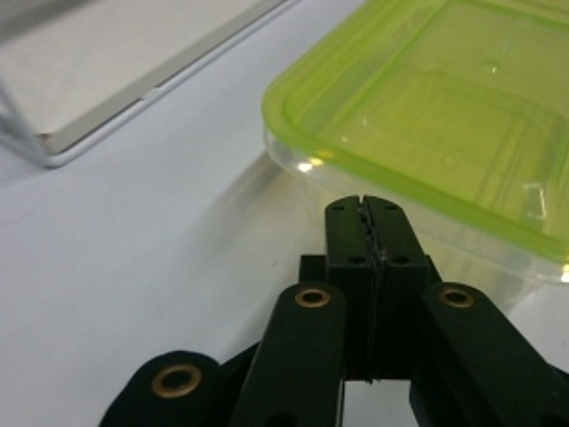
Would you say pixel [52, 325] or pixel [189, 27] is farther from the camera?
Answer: pixel [189, 27]
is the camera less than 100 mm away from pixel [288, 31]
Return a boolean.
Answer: false
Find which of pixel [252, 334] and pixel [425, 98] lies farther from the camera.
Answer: pixel [425, 98]
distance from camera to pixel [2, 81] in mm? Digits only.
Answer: 191
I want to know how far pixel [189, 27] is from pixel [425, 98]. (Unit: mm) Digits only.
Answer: 126
